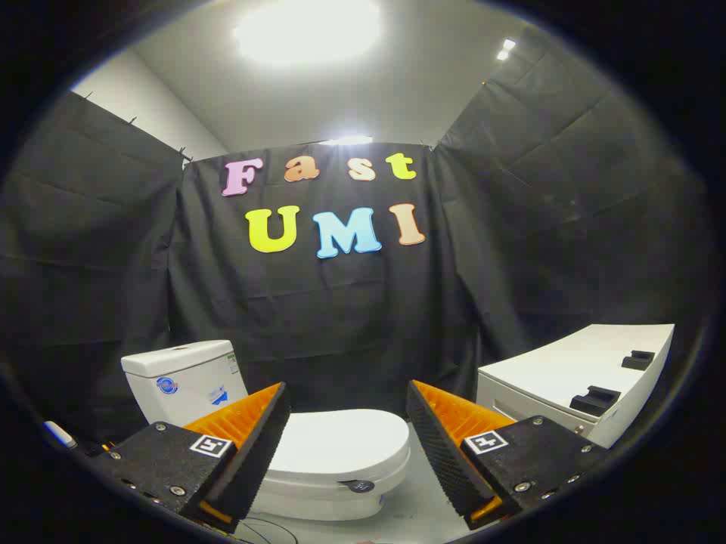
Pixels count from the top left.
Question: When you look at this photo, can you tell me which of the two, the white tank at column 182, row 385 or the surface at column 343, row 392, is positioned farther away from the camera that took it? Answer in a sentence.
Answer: It would be the surface at column 343, row 392.

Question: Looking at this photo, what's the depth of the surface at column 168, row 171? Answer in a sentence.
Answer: Its depth is about 1.08 m.

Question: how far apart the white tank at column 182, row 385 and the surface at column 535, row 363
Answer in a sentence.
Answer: I'd say 0.79 m.

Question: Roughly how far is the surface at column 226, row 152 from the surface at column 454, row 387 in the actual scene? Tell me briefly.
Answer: Just about 3.84 m.

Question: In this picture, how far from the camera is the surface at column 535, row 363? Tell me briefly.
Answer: Around 0.40 m.

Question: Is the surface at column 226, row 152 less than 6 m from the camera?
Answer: yes

